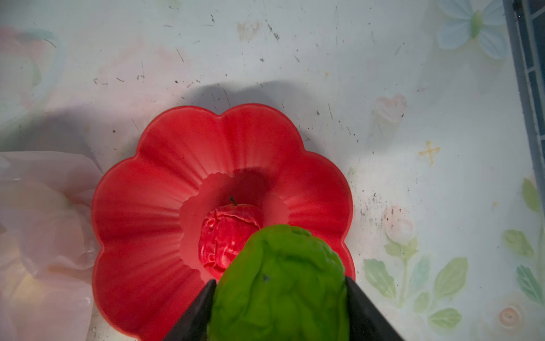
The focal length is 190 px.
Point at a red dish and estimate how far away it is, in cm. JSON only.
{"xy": [205, 158], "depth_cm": 22.0}
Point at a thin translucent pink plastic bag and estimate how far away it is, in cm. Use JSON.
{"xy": [50, 246], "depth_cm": 15.6}
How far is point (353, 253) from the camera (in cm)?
22.9
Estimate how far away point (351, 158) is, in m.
0.231
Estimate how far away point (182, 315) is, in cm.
6.9
